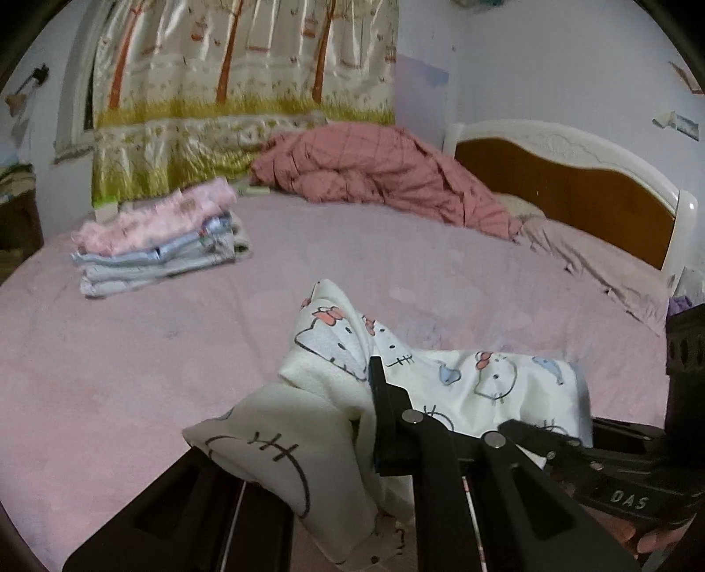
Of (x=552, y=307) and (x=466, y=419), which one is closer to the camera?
(x=466, y=419)

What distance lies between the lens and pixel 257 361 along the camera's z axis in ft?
0.798

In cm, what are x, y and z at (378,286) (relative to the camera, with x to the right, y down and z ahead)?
(4.0, -1.1, 40.5)

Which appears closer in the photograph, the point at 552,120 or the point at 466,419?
the point at 466,419

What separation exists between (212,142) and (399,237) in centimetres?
91.6

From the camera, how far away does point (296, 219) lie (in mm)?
673

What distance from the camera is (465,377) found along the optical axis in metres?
0.129

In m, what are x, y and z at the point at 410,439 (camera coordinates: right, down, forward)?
(0.017, 0.042, 0.070)

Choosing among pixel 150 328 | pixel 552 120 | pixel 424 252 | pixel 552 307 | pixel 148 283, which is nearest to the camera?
pixel 150 328

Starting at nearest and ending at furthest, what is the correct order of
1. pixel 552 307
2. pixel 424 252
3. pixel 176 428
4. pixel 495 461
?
pixel 495 461 → pixel 176 428 → pixel 552 307 → pixel 424 252

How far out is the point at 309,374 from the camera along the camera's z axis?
0.282ft

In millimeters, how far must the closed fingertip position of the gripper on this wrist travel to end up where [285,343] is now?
159

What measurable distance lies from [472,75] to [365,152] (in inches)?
43.35

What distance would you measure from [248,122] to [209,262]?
882mm

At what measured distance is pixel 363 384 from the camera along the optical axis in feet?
0.310

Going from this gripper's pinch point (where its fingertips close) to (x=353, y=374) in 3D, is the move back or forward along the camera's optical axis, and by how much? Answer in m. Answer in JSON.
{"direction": "back", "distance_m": 0.036}

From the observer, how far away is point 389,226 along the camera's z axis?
68.7 cm

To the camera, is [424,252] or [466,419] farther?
[424,252]

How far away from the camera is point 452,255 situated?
1.810 feet

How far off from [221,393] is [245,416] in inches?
6.70

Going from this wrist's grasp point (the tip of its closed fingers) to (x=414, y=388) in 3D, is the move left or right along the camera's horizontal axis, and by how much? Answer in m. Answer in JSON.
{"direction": "right", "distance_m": 0.031}

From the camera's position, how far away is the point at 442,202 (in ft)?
2.753

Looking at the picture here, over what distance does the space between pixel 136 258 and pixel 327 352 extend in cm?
38.0

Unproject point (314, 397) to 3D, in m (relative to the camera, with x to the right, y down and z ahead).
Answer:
(-0.011, 0.031, 0.076)

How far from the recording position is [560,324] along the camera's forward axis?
0.348m

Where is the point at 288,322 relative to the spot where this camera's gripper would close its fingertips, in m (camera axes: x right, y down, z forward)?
(-0.072, -0.002, 0.174)

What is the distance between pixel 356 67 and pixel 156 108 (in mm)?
936
